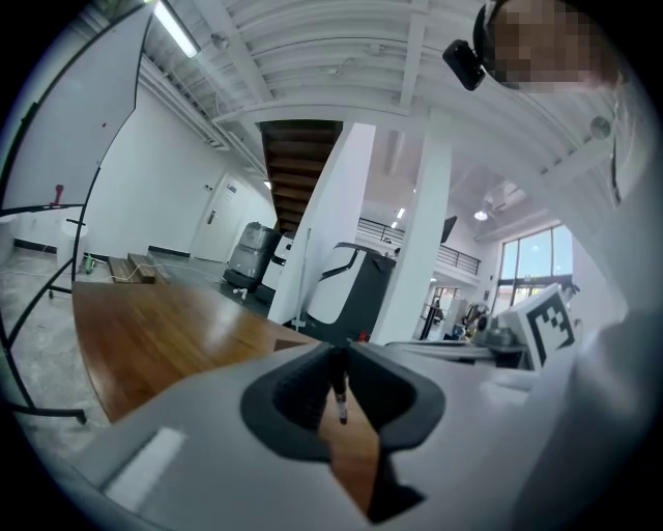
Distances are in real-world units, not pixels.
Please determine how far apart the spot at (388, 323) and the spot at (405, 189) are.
19.4ft
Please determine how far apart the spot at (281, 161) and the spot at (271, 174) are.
1.0ft
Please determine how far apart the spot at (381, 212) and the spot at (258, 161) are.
15.6ft
